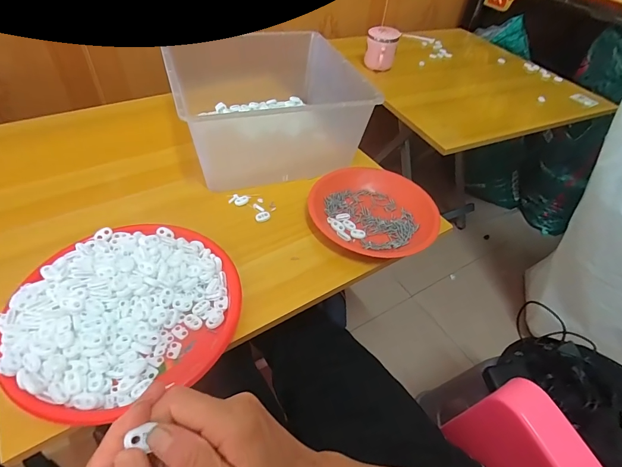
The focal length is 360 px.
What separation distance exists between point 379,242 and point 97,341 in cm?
36.6

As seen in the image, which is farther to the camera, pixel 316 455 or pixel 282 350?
pixel 282 350

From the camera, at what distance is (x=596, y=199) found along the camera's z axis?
0.716 m

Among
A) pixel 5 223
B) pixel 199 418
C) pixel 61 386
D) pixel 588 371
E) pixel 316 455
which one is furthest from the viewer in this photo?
pixel 588 371

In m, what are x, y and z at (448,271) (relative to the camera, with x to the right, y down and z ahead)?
(0.409, 0.113, 1.081)

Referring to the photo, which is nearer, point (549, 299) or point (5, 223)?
point (5, 223)

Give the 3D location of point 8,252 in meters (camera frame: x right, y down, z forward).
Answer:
(-0.378, 0.023, 0.453)

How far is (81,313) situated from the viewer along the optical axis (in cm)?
37.4

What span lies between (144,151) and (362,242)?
424 mm

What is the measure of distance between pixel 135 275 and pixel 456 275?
918 mm

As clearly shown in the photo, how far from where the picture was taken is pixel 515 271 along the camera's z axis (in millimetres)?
1146

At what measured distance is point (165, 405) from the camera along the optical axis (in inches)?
9.05

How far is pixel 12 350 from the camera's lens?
1.116 ft

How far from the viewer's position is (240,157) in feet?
2.017

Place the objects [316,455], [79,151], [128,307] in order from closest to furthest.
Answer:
1. [316,455]
2. [128,307]
3. [79,151]

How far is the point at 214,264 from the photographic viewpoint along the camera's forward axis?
1.460ft

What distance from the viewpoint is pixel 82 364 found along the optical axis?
0.349 meters

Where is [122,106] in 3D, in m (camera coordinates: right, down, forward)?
(-0.365, -0.246, 0.702)

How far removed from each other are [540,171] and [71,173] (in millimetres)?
1280

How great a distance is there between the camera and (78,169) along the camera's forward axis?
600 millimetres

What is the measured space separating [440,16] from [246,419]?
1.335 metres

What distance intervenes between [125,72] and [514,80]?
1.047 metres

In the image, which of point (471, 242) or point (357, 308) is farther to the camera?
point (471, 242)
